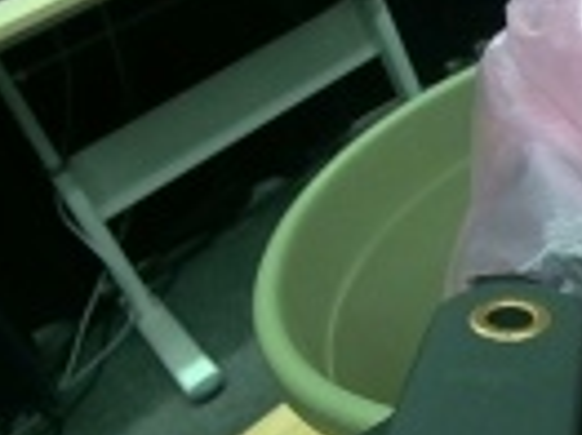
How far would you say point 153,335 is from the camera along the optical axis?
6.594ft

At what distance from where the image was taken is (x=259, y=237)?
87.84 inches

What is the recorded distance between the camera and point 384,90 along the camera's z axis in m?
2.427

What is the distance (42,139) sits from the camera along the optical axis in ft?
6.281

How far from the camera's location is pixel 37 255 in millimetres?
2094

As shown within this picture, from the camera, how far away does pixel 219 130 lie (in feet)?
6.872

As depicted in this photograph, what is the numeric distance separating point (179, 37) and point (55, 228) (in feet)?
1.507

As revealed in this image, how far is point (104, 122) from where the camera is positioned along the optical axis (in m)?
2.120

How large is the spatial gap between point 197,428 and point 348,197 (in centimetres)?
147.2

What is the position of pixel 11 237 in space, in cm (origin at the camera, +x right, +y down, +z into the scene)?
(-51.3, 3.3, 205.9)

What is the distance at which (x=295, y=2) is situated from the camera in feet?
7.272

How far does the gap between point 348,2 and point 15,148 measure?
2.455 feet

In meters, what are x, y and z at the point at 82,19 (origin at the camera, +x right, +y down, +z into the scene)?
(-0.393, -0.394, 2.049)

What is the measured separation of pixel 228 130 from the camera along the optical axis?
2100 millimetres

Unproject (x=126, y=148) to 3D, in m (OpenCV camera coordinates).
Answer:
(-0.305, -0.139, 2.036)
